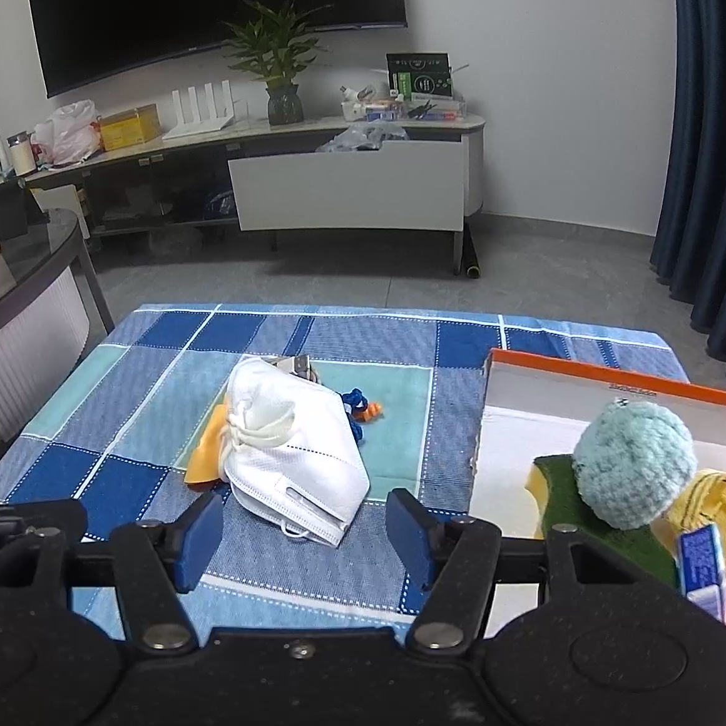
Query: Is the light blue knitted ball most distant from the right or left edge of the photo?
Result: left
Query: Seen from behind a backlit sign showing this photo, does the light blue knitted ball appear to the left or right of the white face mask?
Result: left
